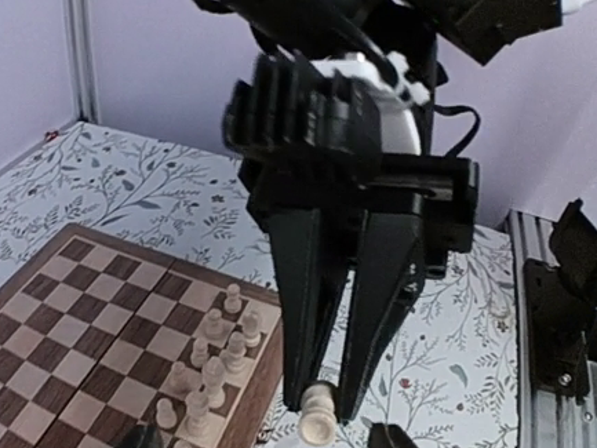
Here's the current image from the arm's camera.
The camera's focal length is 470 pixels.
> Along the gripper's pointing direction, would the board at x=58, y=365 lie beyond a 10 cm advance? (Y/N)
Y.
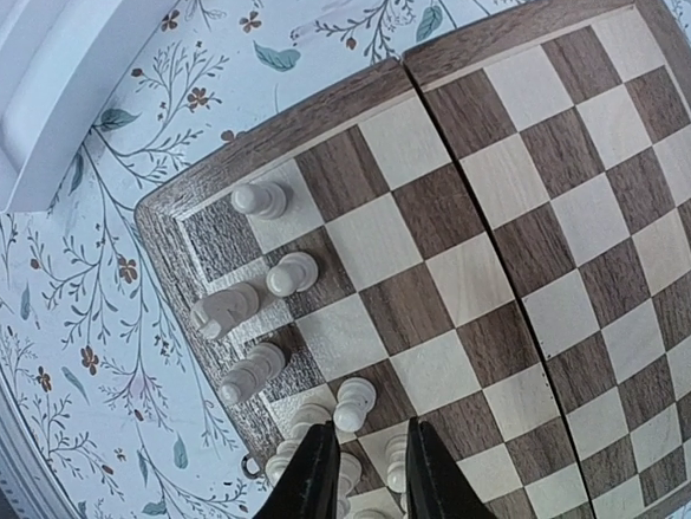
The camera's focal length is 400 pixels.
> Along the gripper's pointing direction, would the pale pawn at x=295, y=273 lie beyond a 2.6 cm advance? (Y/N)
Y.
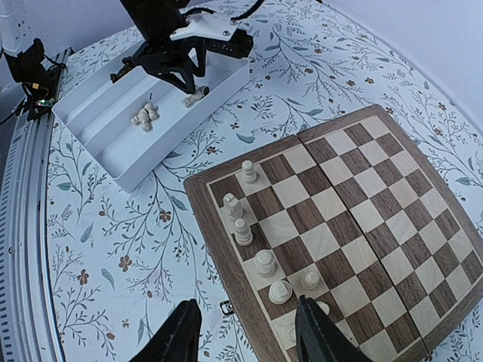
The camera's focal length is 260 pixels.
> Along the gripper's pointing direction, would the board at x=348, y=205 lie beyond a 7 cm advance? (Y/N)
Y.
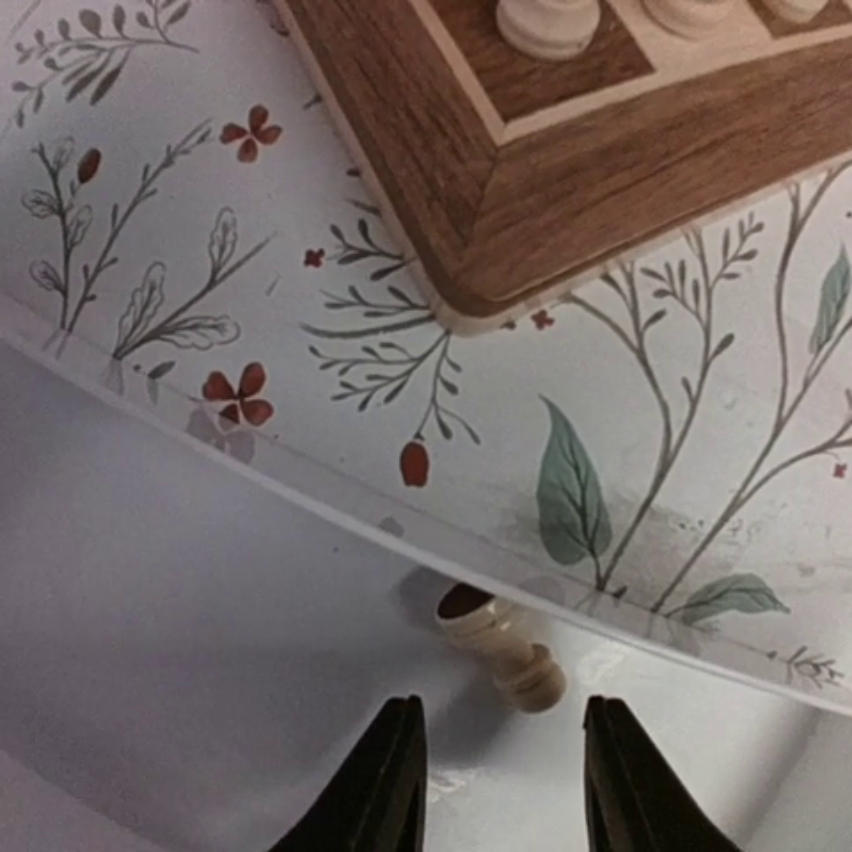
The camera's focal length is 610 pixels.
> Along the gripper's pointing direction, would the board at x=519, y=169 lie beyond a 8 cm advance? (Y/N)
N.
